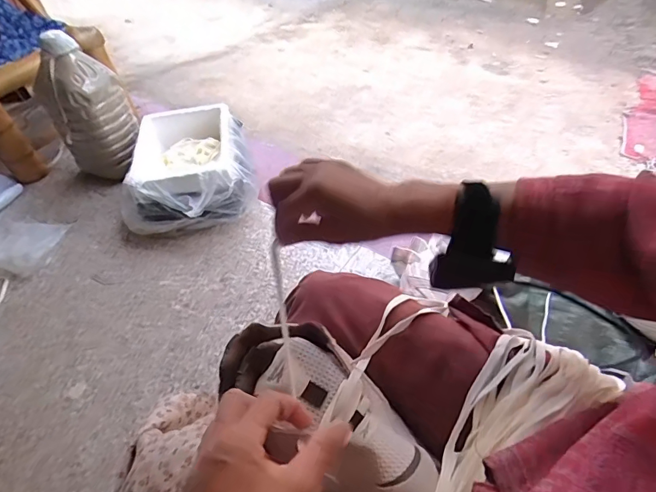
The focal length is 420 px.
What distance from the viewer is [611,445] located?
0.641ft

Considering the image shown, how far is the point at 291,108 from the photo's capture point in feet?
5.650

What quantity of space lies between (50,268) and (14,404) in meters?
0.360

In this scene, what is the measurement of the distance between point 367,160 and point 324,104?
489 millimetres

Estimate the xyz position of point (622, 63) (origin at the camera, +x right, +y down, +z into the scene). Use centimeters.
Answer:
(164.9, -102.4, 221.8)

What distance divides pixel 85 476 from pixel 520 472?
77.8cm

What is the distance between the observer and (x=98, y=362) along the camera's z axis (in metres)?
0.920

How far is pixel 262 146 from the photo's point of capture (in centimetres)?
144.7

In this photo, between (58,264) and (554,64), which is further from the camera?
(554,64)

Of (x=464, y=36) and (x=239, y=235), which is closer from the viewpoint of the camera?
(x=239, y=235)

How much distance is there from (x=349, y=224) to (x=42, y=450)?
796 millimetres

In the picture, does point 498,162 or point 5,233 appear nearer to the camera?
point 5,233

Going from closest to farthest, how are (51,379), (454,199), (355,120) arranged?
(454,199), (51,379), (355,120)

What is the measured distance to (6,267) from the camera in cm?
108.0

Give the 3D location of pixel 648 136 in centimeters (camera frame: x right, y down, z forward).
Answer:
(129.8, -44.6, 160.6)

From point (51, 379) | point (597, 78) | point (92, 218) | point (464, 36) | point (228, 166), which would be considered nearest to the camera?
point (51, 379)

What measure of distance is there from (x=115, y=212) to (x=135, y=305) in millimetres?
355

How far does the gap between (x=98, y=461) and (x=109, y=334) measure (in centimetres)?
27.6

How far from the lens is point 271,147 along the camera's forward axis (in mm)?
1439

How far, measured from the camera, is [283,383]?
1.176ft

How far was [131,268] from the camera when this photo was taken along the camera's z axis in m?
1.095

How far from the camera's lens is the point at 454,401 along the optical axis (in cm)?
37.9

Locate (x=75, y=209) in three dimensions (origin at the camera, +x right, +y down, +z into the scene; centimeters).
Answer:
(-74.6, -10.8, 129.5)
